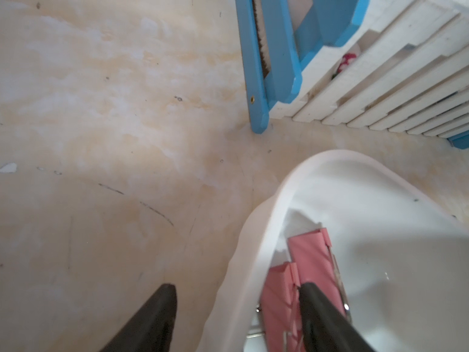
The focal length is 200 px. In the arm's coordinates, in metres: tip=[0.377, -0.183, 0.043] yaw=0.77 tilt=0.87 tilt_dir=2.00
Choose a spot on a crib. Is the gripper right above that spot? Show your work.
Crib: at (433, 77)
Where the gripper would land: (215, 286)
Gap right in the image: about 0.137 m
Gap up in the image: about 0.128 m
Image right, in the arm's axes = (cos(yaw), sin(yaw)) = (cos(0.77), sin(0.77)) = (0.718, 0.696)
Image up, in the arm's axes = (-sin(yaw), cos(yaw)) = (-0.696, 0.718)
Move = gap right * image right + gap up * image up = 0.137 * (0.718, 0.696) + 0.128 * (-0.696, 0.718) = (0.009, 0.187) m
Goal = tip + move = (0.377, -0.183) + (0.009, 0.187) = (0.386, 0.004) m
Distance to move = sqrt(0.009^2 + 0.187^2) = 0.187 m
Lined up (within 0.02 m)? 0.187 >= 0.02, so no
